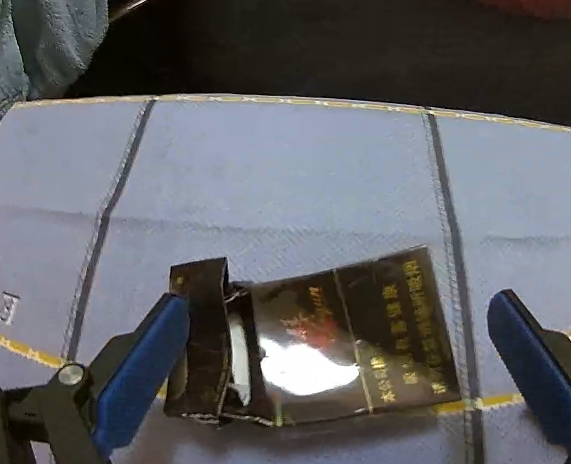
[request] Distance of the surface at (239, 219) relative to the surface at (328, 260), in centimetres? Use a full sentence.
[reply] The actual distance between the surface at (328, 260) and the surface at (239, 219) is close to 4.3 centimetres.
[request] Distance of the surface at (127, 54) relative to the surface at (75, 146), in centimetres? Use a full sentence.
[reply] The actual distance between the surface at (75, 146) and the surface at (127, 54) is close to 35.5 centimetres.
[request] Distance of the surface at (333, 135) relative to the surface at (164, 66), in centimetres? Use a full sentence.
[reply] The actual distance between the surface at (164, 66) and the surface at (333, 135) is close to 47.0 centimetres.
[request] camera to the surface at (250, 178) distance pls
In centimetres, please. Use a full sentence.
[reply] The surface at (250, 178) lies at roughly 17.6 centimetres from the camera.
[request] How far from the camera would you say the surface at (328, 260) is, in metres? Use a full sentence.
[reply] The surface at (328, 260) has a depth from the camera of 0.154 metres.
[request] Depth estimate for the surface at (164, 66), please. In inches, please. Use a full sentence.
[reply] From the lens, the surface at (164, 66) is about 21.3 inches away.
